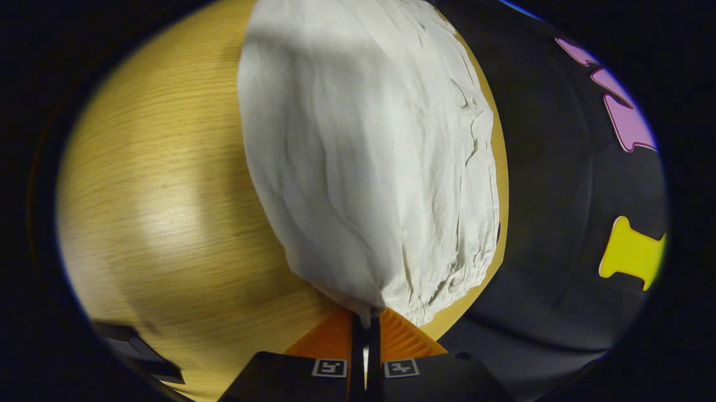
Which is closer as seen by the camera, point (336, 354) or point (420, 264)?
point (336, 354)

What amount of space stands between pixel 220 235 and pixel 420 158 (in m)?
0.151

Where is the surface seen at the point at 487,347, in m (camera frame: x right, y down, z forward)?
(0.333, 0.410, 0.303)

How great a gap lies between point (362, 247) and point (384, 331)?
57 millimetres

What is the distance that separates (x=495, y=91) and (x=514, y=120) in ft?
0.369

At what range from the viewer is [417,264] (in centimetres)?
15.1

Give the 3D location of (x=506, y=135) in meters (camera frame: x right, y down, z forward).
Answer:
(0.397, -0.211, 0.418)

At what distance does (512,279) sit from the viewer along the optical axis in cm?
42.7

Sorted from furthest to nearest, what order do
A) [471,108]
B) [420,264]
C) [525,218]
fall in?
1. [525,218]
2. [471,108]
3. [420,264]

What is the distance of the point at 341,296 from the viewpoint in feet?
0.368

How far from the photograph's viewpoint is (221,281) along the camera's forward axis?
0.084 metres

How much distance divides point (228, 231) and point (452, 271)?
0.683ft

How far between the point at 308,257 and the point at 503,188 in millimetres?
472

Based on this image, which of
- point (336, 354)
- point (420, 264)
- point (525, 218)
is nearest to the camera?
point (336, 354)

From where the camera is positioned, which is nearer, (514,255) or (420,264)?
(420,264)

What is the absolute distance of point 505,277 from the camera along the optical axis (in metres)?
0.448

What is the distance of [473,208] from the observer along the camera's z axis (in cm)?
22.5

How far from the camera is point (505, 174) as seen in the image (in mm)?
410

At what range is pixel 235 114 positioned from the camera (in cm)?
8.7

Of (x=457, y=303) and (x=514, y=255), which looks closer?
(x=457, y=303)

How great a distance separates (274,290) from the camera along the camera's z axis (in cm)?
10.2

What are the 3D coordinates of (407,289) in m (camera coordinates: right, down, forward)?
(0.040, 0.080, 0.148)

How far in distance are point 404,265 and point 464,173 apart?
0.473 feet
